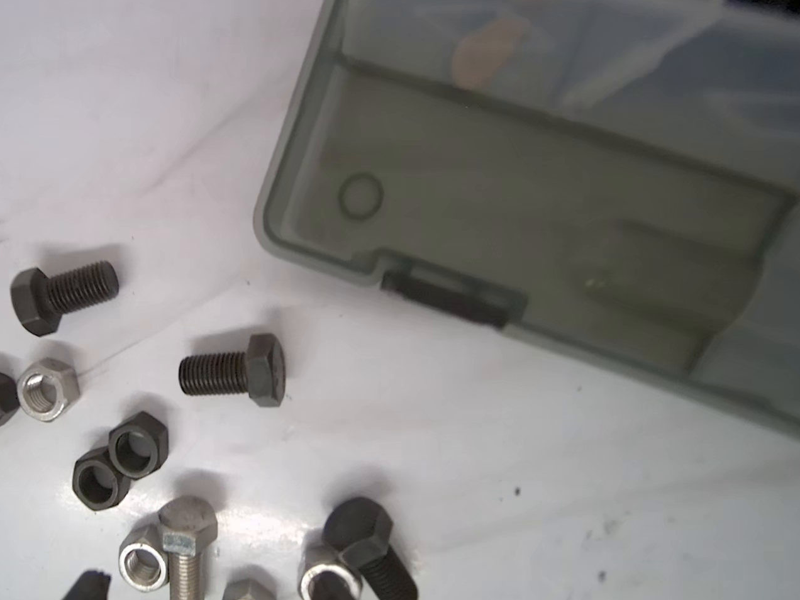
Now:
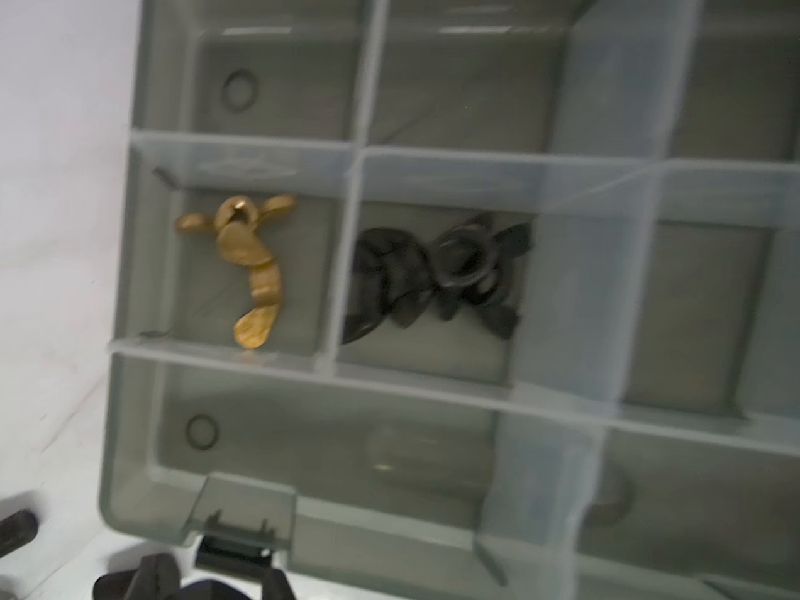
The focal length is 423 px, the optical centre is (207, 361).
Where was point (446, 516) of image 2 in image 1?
[650, 351]
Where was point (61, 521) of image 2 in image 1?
[148, 288]
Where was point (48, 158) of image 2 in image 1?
out of view
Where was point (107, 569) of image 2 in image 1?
[194, 351]
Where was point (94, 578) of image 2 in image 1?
[179, 358]
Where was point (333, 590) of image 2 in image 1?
[474, 419]
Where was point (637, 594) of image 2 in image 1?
out of view
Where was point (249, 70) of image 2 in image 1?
out of view
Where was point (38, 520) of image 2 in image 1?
[119, 281]
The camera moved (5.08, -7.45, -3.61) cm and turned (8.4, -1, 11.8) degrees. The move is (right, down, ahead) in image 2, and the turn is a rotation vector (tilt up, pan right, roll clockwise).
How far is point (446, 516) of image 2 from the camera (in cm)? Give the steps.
Match in image 1: (650, 351)
Lens distortion: small, but non-square pixels can throw off triangulation
Depth by eye ≈ 17.8 cm
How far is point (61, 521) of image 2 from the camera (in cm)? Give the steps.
Match in image 1: (148, 288)
Lens distortion: small, but non-square pixels can throw off triangulation
Depth by eye ≈ 21.8 cm
